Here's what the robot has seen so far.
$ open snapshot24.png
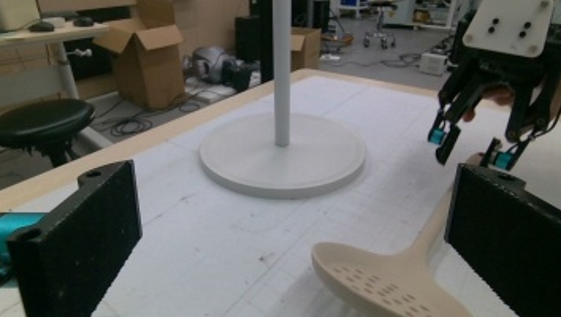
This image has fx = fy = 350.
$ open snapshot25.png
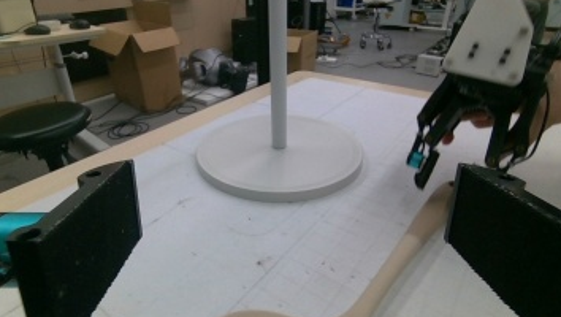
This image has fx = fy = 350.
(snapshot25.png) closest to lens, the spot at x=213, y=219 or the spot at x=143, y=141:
spot at x=213, y=219
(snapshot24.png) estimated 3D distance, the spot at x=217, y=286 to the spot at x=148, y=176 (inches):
7
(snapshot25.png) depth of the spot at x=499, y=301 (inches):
10
